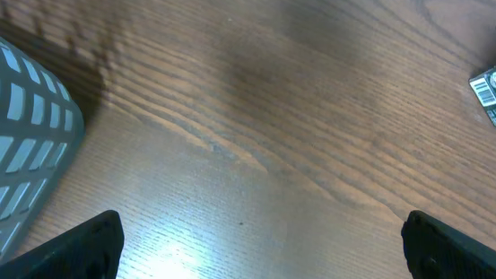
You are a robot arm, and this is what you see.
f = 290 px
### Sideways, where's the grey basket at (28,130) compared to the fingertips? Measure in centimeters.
Looks like 15 cm to the left.

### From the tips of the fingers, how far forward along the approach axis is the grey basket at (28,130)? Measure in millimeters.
It's 93 mm.

